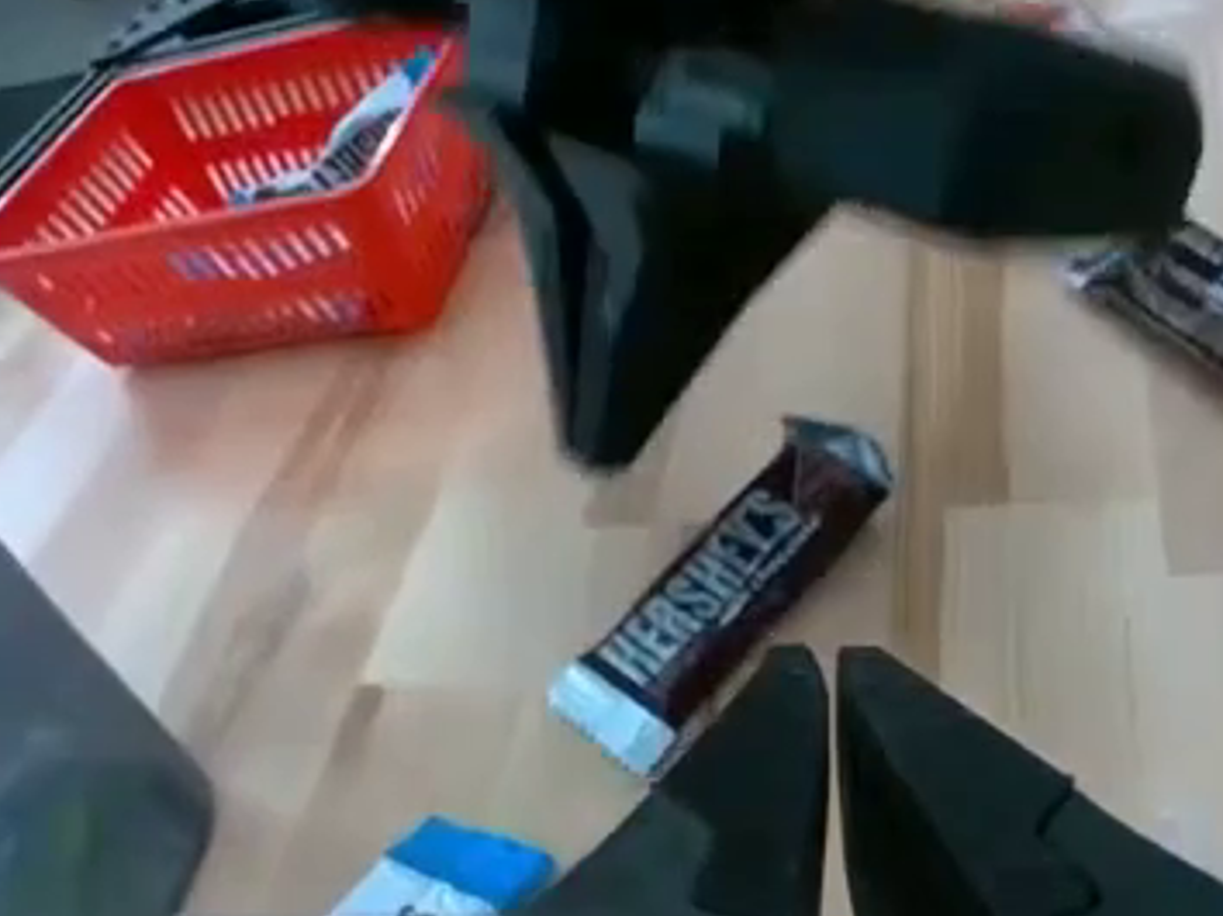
depth of the dark brown candy bar seen at column 630, row 693 225 mm
How big is the dark brown candy bar seen at column 630, row 693 along its longest side? 87 mm
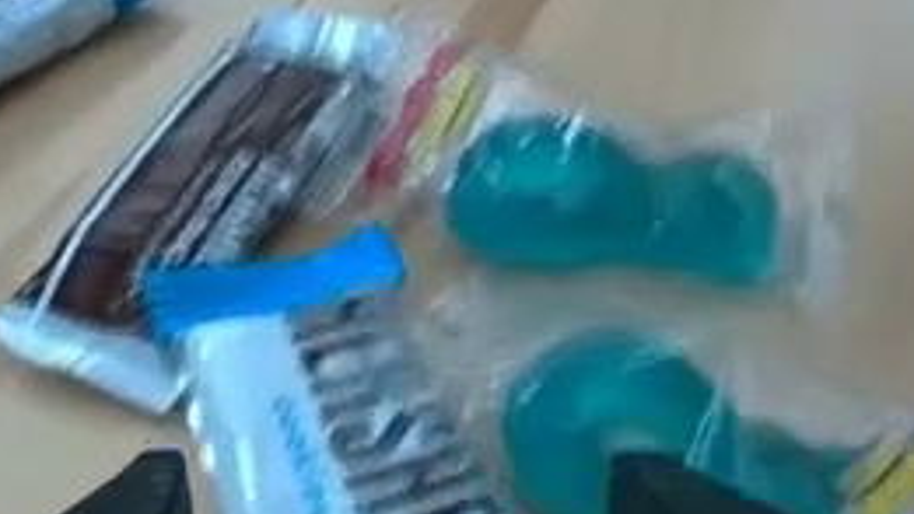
depth of the round teal candy seen at column 558, row 201 149 mm
How big is the round teal candy seen at column 558, row 201 along its longest side? 42 mm
